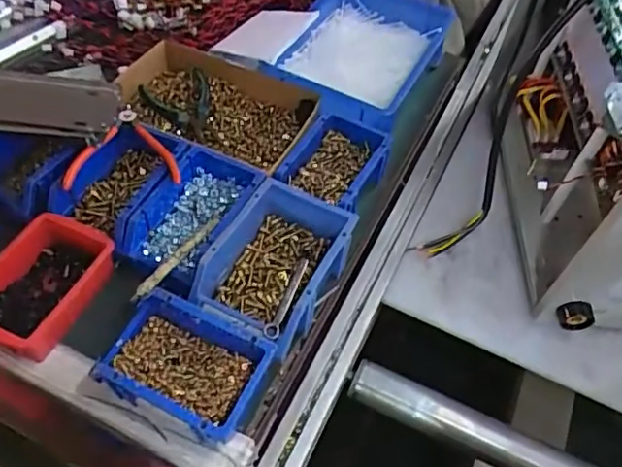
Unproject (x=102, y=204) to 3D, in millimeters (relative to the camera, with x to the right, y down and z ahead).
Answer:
(-251, -35, 687)

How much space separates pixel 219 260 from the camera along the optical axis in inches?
24.40

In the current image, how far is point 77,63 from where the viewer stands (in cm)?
88.4

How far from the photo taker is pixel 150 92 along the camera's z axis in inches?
32.42

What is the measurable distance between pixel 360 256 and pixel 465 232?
0.150 metres

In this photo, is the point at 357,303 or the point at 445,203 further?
the point at 445,203

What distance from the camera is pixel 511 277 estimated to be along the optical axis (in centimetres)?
71.7

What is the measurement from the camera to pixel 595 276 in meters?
0.590

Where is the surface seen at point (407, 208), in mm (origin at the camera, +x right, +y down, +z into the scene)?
(131, -34, 769)

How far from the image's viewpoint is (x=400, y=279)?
0.710 m

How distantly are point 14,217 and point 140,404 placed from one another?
0.943 feet

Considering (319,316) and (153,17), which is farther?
(153,17)

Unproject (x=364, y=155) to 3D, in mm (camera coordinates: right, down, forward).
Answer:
(70, -101, 741)

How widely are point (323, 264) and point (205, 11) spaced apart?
0.567m

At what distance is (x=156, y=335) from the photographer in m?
0.595

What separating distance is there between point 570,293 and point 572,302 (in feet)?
0.041

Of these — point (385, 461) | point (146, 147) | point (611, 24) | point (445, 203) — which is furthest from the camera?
point (385, 461)

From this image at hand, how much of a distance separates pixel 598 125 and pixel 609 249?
0.171 m

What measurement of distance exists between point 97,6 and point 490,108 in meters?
0.638

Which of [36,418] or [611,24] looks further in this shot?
[36,418]

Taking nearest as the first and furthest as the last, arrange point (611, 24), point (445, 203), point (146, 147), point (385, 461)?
point (611, 24) → point (146, 147) → point (445, 203) → point (385, 461)

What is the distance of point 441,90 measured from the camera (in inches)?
34.19

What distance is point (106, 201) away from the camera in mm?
688
